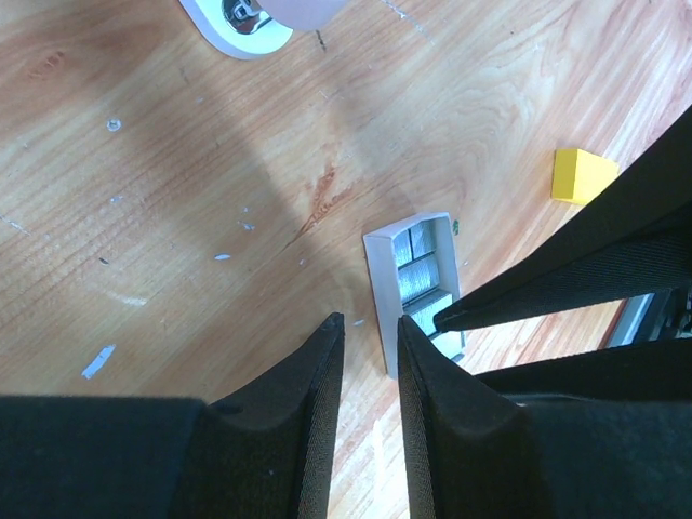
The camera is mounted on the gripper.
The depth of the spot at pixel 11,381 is 10 cm.
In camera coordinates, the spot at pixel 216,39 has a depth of 11 cm.
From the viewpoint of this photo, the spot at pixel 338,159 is 15 cm away.
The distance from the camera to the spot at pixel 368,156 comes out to 15 cm.
